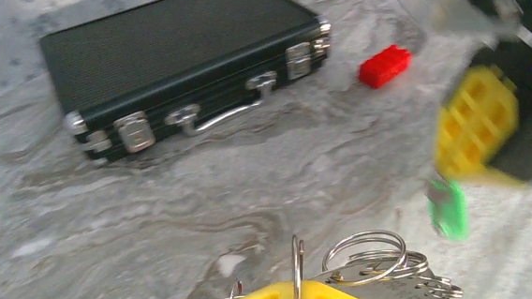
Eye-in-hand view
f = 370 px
What size is the red brick along its longest edge? (Unit: cm) About 7.1 cm, I think.
What's the grasp width for the red brick? (Unit: cm) Around 3.6 cm across.
i need the depth for the red brick
(Unit: cm) The camera is 43.8 cm from the red brick.
